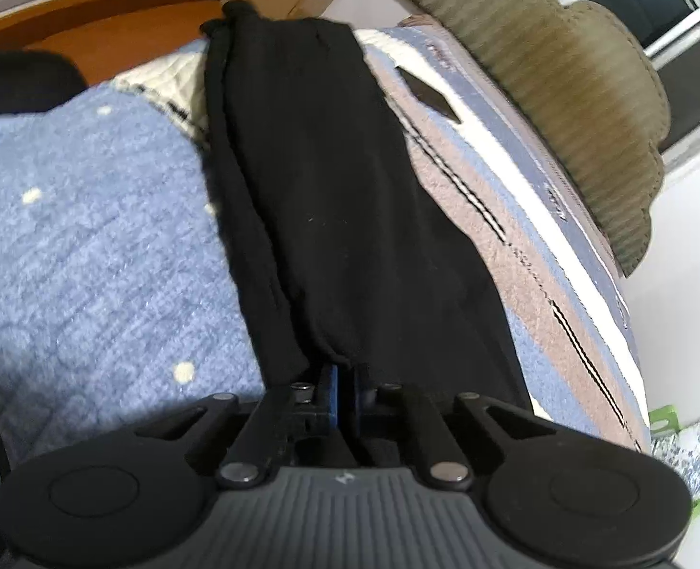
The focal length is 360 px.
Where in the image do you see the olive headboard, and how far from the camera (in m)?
[573, 98], 1.317 m

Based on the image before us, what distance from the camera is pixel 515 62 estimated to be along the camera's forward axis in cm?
132.7

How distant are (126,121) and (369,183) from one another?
5.65 inches

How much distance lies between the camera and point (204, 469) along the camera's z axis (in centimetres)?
6.2

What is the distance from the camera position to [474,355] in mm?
212

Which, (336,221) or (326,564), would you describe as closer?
(326,564)

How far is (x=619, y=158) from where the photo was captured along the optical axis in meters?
1.395

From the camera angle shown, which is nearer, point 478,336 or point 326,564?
point 326,564

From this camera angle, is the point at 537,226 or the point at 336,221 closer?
the point at 336,221

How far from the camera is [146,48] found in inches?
32.94

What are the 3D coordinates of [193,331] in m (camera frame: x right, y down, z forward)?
(-0.062, 0.019, 0.131)

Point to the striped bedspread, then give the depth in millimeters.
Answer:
(524,274), 423 millimeters

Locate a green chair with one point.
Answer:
[663,419]

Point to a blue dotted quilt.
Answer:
(93, 227)

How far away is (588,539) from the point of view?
34 millimetres

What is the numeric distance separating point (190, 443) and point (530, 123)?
186.5cm

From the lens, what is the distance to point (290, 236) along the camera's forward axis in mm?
160

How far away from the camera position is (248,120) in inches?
6.67

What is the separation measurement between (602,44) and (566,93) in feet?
1.142

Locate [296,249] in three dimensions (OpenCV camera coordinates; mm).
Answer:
(-24, -16, 160)

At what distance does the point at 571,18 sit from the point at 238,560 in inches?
75.88
